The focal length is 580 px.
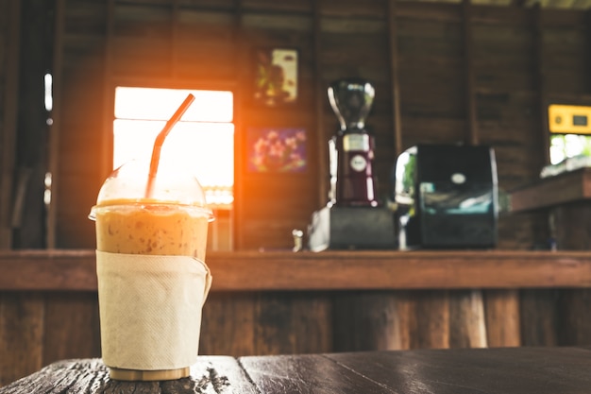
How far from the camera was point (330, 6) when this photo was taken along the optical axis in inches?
221

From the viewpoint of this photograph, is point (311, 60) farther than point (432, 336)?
Yes

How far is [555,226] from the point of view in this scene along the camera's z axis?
2.99m

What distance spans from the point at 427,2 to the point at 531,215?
234 centimetres

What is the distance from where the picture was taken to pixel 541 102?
228 inches

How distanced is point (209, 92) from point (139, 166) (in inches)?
184

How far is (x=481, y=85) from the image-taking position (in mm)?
5820

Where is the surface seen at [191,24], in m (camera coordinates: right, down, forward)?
(-0.98, -1.62, 5.46)

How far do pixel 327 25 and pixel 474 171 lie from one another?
363 centimetres

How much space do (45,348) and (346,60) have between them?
172 inches

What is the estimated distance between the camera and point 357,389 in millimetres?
681

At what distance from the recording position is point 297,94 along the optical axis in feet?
18.0

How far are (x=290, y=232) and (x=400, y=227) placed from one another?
8.99 feet

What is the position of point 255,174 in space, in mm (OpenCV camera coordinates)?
(-368, -208, 5344)

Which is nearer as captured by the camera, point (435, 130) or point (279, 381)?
point (279, 381)

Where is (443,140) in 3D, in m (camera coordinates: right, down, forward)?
(1.44, -0.55, 5.68)

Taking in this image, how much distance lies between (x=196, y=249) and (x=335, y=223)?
1.35m

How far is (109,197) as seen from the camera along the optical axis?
84 centimetres

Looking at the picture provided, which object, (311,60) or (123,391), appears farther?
(311,60)

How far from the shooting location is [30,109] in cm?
491

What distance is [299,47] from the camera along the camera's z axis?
5.57 meters

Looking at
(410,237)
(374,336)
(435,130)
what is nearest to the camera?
(374,336)

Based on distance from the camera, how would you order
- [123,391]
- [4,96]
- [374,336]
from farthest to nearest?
[4,96]
[374,336]
[123,391]
